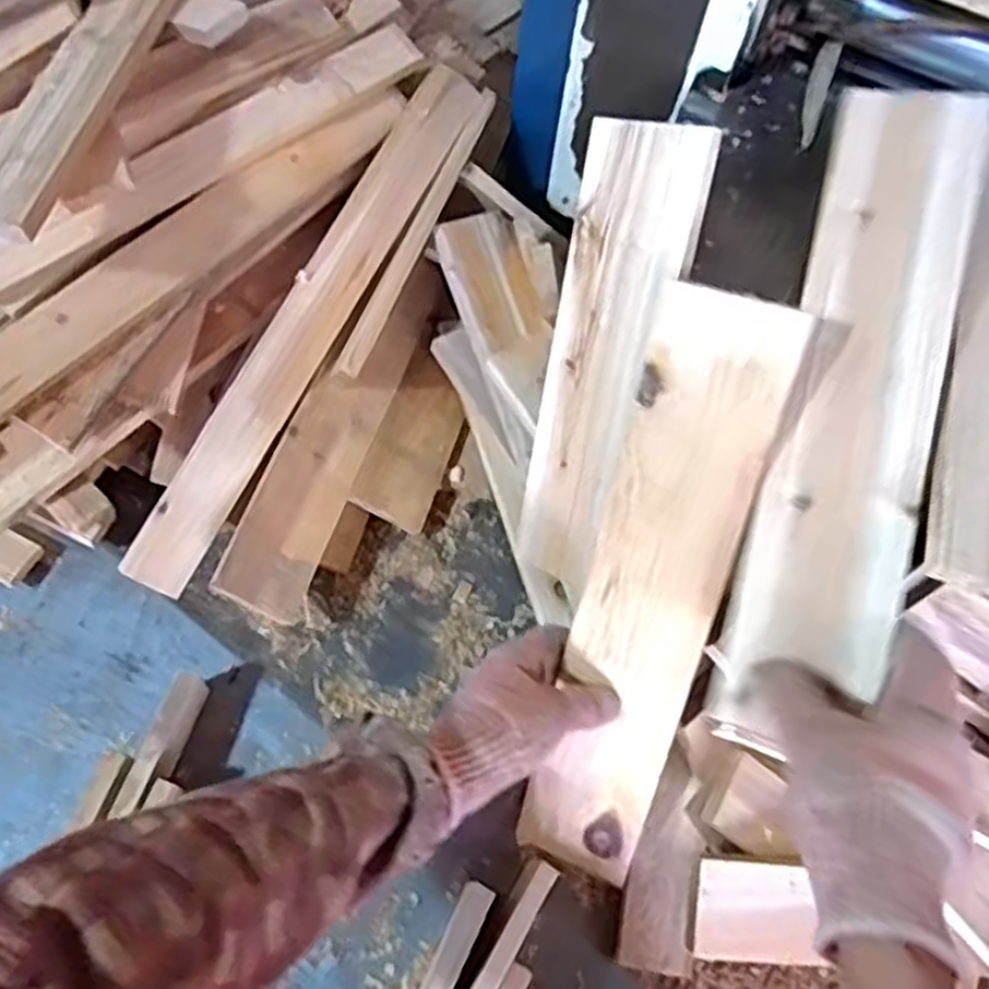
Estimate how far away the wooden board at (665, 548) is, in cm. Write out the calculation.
Edges: (744, 297), (589, 874)
True span ≈ 37.2 cm
Span in pixels = √((744 − 589)² + (874 − 297)²) = 597 px
Focal length ≈ 840 px
Distance = focal length × true span / span in pixels = 840 × 37.2 / 597 = 52.3 cm
